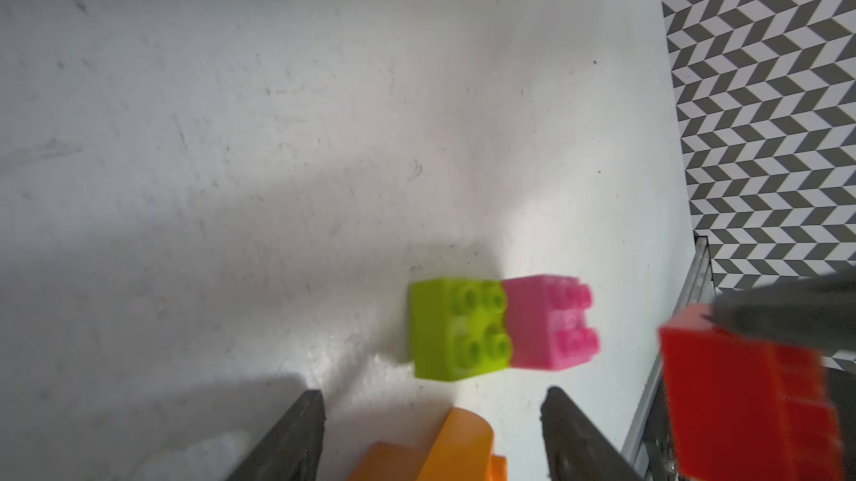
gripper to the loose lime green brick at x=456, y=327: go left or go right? Right, judging by the image.
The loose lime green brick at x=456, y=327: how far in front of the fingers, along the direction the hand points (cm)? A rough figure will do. 2 centimetres from the fingertips.
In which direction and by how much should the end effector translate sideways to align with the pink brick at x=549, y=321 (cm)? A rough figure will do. Approximately 5 centimetres to the right.
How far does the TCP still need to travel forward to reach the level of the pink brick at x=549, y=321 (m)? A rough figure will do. Close to 0.03 metres.
